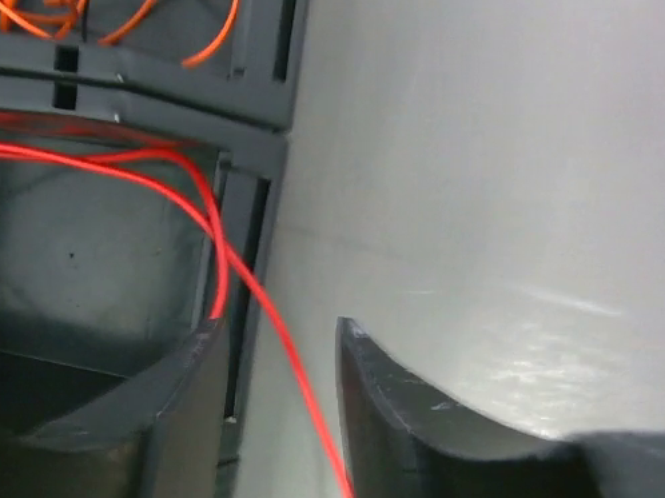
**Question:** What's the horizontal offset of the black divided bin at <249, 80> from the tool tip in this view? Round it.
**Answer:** 1 centimeter to the left

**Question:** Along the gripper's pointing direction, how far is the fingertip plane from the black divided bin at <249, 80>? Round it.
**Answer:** 7 centimeters

